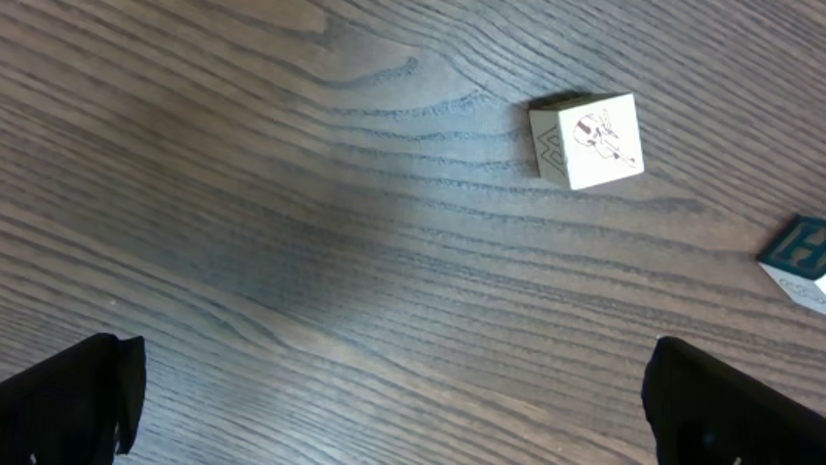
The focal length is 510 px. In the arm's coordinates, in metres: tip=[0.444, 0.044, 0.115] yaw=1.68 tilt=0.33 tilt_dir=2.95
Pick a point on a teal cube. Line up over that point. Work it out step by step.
Teal cube: pixel (817, 263)
Going straight down, the gripper lands at: (343, 226)
Error right in the image ≈ 0.201 m
Error up in the image ≈ -0.013 m
Image right, in the arm's axes = (cos(yaw), sin(yaw)) = (cos(1.68), sin(1.68)) = (-0.109, 0.994)
Image up, in the arm's axes = (-sin(yaw), cos(yaw)) = (-0.994, -0.109)
Move = error right * image right + error up * image up = 0.201 * (-0.109, 0.994) + (-0.013) * (-0.994, -0.109) = (-0.009, 0.201) m
New position = tip + move = (0.444, 0.044) + (-0.009, 0.201) = (0.435, 0.245) m
Distance to move = sqrt((-0.009)^2 + 0.201^2) = 0.201 m
Lined up before moving (within 0.02 m)? 0.201 >= 0.02, so no
